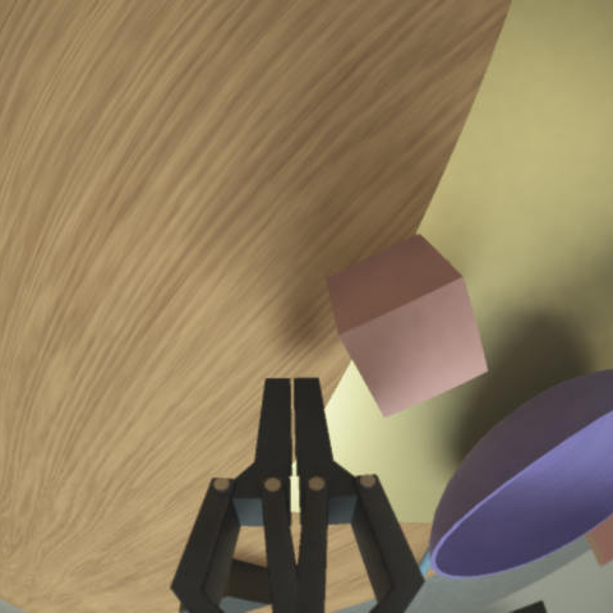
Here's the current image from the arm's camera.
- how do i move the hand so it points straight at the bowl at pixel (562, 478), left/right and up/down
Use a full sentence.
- The end effector points straight at the bowl after shifting 21.2 cm to the right and 12.1 cm down.
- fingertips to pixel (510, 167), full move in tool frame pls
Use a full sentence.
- The hand-frame displacement from the fingertips to pixel (510, 167) is 8.9 cm to the right, 9.2 cm up and 2.5 cm forward.
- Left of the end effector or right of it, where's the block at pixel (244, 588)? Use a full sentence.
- To line up with the block at pixel (244, 588), the gripper must shift left.
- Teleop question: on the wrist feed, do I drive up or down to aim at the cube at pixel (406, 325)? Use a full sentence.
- In the wrist camera frame, the gripper points at the cube at pixel (406, 325) by going up.
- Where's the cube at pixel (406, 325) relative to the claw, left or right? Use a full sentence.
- To bring the tool in line with the cube at pixel (406, 325), nudge it right.
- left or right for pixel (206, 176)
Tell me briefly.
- To reach pixel (206, 176), the hand has to go left.
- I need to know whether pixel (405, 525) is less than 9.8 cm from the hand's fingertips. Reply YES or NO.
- NO
